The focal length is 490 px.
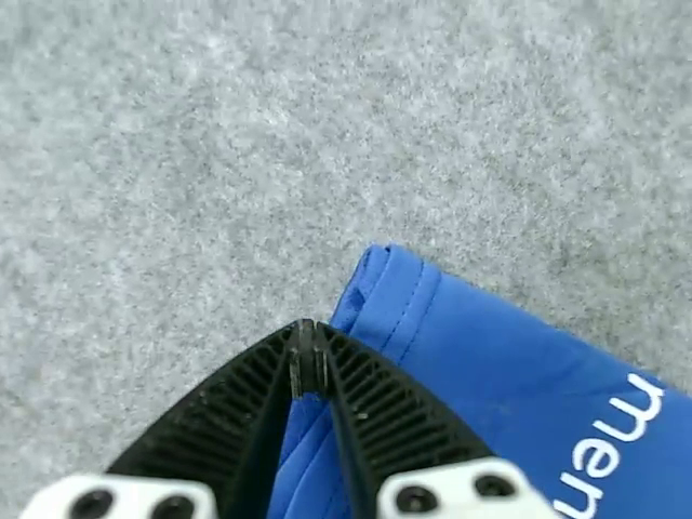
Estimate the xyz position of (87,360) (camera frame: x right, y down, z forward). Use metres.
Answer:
(-0.071, 0.031, 0.141)

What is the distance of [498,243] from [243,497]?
0.346ft

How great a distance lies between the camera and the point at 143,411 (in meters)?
0.141

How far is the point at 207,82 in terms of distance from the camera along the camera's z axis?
149mm

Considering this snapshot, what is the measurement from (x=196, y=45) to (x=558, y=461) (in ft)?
0.513

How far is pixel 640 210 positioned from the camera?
0.155 m

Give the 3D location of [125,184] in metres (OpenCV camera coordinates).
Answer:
(-0.061, -0.020, 0.145)

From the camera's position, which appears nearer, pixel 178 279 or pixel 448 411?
pixel 448 411

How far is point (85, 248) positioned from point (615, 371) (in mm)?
151

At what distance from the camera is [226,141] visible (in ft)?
0.485

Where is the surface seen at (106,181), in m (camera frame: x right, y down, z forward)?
(-0.067, -0.021, 0.145)

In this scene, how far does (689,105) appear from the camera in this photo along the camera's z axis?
6.23 inches

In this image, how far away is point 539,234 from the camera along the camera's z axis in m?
0.152

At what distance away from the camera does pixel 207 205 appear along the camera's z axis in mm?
146

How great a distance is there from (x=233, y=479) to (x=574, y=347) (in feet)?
0.318

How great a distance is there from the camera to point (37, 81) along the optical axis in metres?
0.146

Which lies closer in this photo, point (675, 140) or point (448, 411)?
point (448, 411)

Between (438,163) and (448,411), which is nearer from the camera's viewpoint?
(448,411)

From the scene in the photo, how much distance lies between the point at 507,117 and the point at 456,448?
108mm

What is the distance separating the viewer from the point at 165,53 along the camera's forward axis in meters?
0.149

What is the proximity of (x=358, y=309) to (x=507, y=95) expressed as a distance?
8.3 centimetres
